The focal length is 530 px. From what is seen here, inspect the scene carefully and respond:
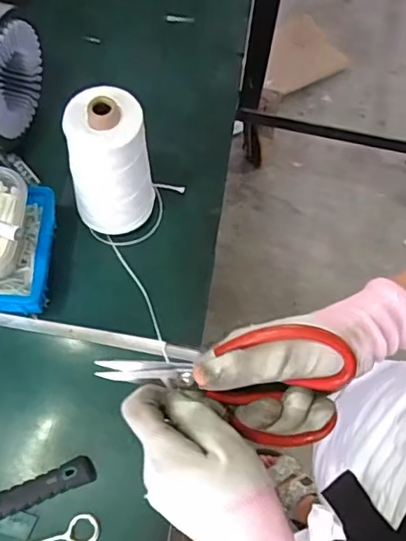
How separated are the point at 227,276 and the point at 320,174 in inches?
16.07

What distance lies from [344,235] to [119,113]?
3.566ft

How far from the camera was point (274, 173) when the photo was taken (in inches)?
59.88

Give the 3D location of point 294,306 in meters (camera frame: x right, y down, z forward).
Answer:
(0.235, 0.097, 1.405)

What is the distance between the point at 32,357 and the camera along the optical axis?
601 mm

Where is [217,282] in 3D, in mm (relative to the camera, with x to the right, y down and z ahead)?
(35, 33, 1384)

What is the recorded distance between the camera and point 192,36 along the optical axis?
0.777 meters

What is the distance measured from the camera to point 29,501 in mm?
525

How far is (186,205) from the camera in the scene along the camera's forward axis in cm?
67.2

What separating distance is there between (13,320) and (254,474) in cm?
40.1

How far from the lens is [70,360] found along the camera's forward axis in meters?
0.596

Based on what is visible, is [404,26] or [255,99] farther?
[404,26]

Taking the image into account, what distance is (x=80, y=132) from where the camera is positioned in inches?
20.80

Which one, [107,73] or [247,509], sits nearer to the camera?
[247,509]

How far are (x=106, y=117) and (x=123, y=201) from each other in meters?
0.106

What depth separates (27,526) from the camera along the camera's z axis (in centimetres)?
52.5

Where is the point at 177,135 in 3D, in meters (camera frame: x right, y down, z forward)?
(-0.036, -0.178, 0.725)

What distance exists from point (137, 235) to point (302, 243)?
899 mm

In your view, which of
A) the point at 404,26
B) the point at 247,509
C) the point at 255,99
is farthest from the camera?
the point at 404,26

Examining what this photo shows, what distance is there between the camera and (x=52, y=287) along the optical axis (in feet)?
2.051

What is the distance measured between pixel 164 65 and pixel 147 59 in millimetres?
25

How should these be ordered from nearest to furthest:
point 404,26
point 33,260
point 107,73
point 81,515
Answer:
point 81,515
point 33,260
point 107,73
point 404,26

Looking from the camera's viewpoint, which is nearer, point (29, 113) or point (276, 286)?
point (29, 113)
